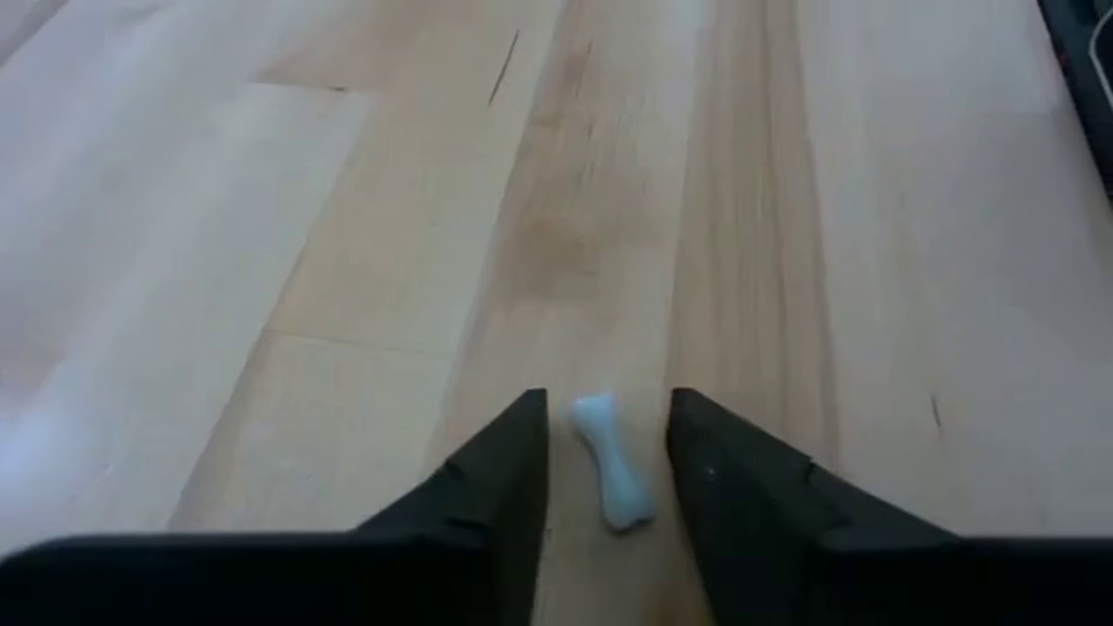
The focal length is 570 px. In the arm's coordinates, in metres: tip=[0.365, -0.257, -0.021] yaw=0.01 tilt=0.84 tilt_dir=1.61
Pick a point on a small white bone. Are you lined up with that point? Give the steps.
Small white bone: at (613, 470)
Going straight down, the gripper lands at: (613, 416)
Error right in the image ≈ -0.001 m
Error up in the image ≈ -0.014 m
Image right, in the arm's axes = (cos(yaw), sin(yaw)) = (cos(0.01), sin(0.01)) = (1.000, 0.010)
Image up, in the arm's axes = (-sin(yaw), cos(yaw)) = (-0.010, 1.000)
Move = error right × image right + error up × image up = -0.001 × (1.000, 0.010) + (-0.014) × (-0.010, 1.000) = (-0.001, -0.014) m
Goal = tip + move = (0.365, -0.257) + (-0.001, -0.014) = (0.364, -0.271) m
Length of the move = √((-0.001)² + (-0.014)²) = 0.014 m
Lined up (within 0.02 m)? 0.014 < 0.02, so yes
